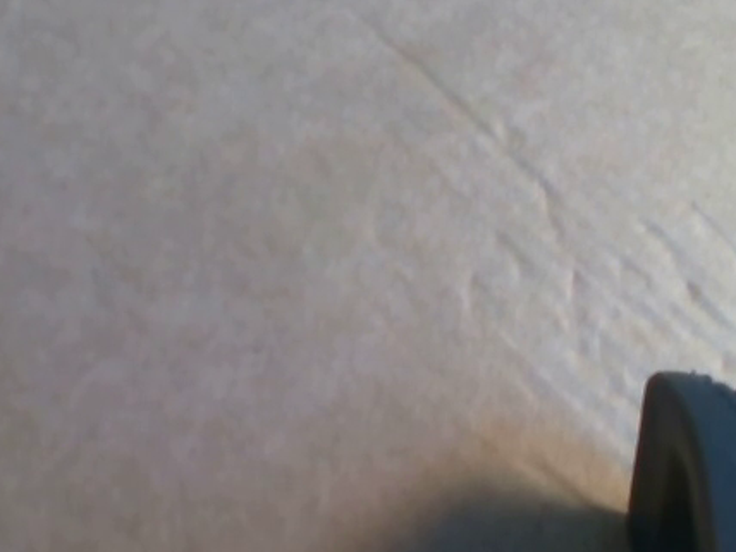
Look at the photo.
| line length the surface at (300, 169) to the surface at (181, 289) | 23 mm |
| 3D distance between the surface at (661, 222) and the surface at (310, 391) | 56 mm |
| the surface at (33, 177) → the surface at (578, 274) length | 69 mm |
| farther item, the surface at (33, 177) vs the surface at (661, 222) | The surface at (661, 222) |
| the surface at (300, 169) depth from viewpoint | 133 mm |
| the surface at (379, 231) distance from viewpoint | 132 mm |
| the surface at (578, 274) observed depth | 136 mm |
